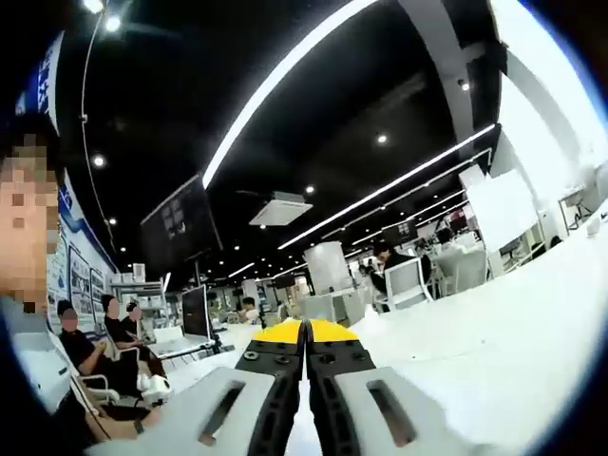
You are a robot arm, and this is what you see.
Query: please estimate depth for the point at (335, 60)
[centimeters] Round it.
Result: 126 cm
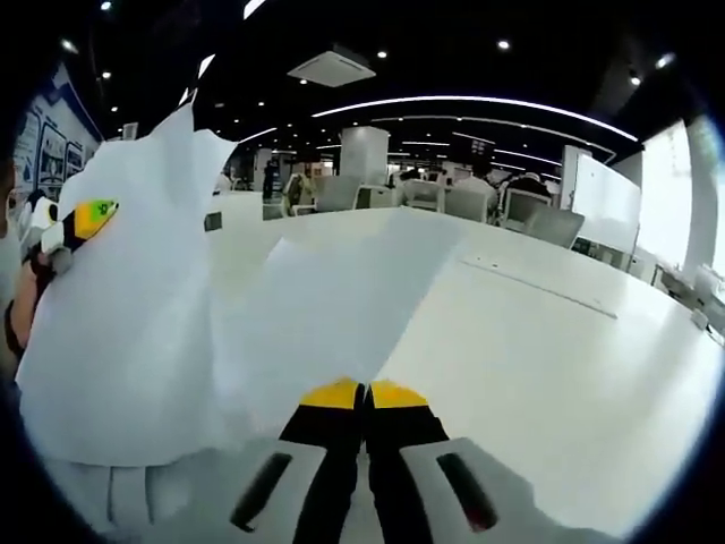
Query: please estimate depth for the point at (325, 353)
[centimeters] Round it.
Result: 15 cm
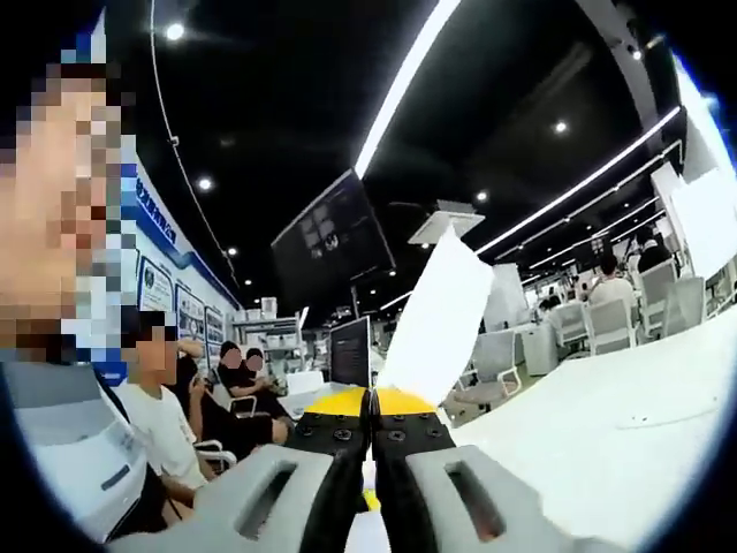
Query: please estimate depth for the point at (536, 198)
[centimeters] Round it.
Result: 325 cm
